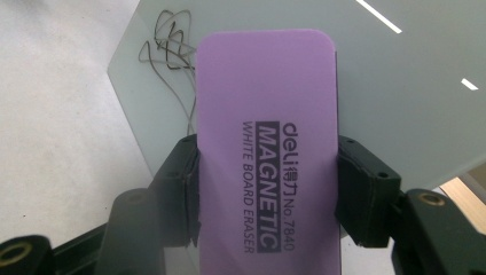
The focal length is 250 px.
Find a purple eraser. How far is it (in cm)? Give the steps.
Pixel: (267, 108)
Edge pixels: (201, 154), (336, 151)
Apparent size = sqrt((336 - 201)^2 + (154 - 151)^2) = 135 px
Physical size ≈ 4.6 cm
Distance = focal length * physical size / apparent size = 250 * 4.6 / 135 = 8.5 cm
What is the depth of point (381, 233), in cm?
7.0
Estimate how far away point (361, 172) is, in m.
0.071
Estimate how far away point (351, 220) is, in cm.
7.6
